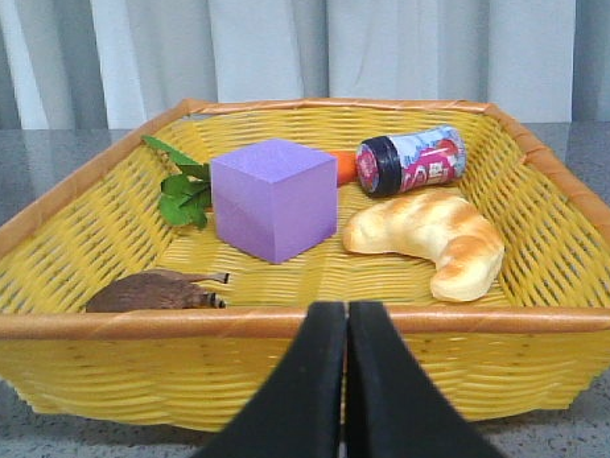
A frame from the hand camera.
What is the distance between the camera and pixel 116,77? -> About 72.3 cm
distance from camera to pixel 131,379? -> About 24.5 cm
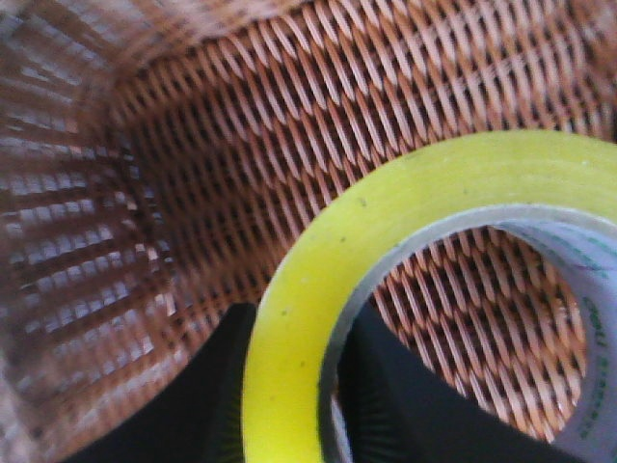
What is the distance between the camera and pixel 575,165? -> About 8.8 cm
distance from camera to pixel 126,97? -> About 19.6 cm
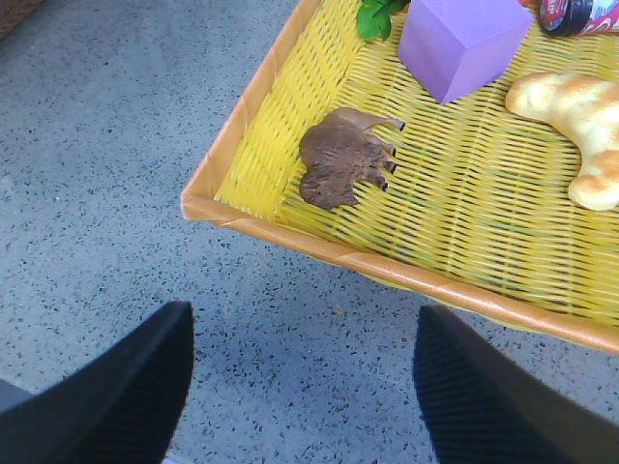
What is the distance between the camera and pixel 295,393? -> About 25.9 cm
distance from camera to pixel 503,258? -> About 29.0 cm
